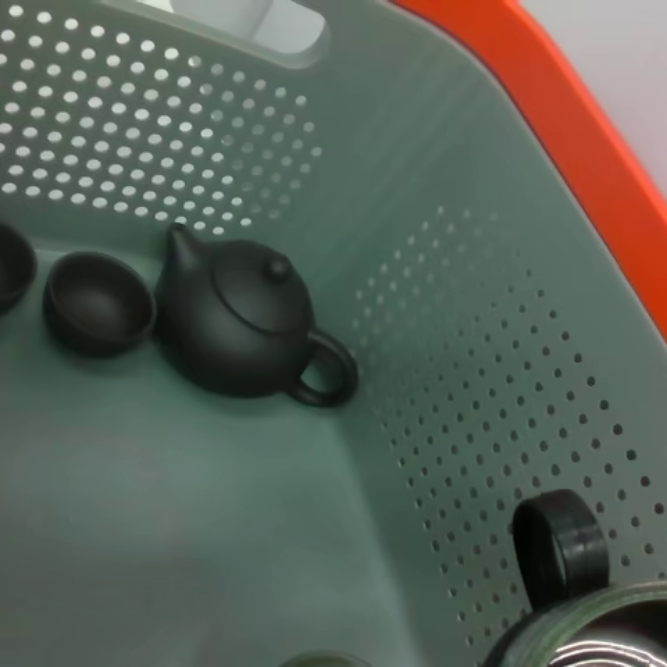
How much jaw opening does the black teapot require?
3.4 inches
